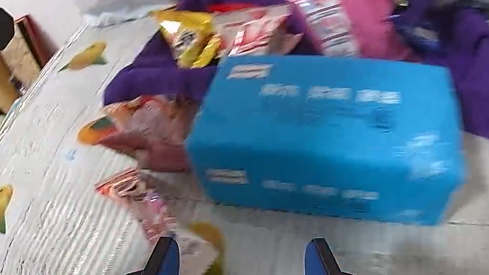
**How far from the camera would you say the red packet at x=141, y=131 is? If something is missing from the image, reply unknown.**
Around 21.0 cm.

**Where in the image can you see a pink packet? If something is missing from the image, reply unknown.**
x=151, y=200

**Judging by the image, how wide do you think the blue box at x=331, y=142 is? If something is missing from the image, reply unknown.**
Around 9.9 cm.

